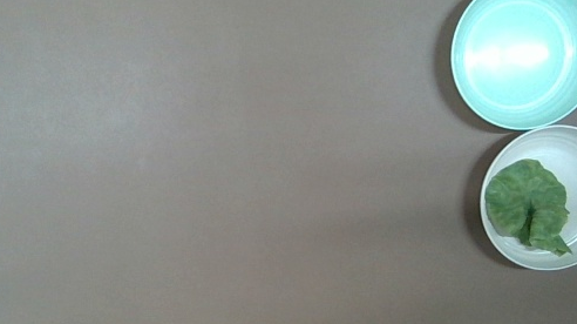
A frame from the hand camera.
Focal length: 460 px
[request] After spinning the image a half circle, would the crinkled green lettuce lie left or right of centre?
[reply] left
[request] If you read the photo like a line of Hebrew text, does the crinkled green lettuce come before or after the middle?
[reply] before
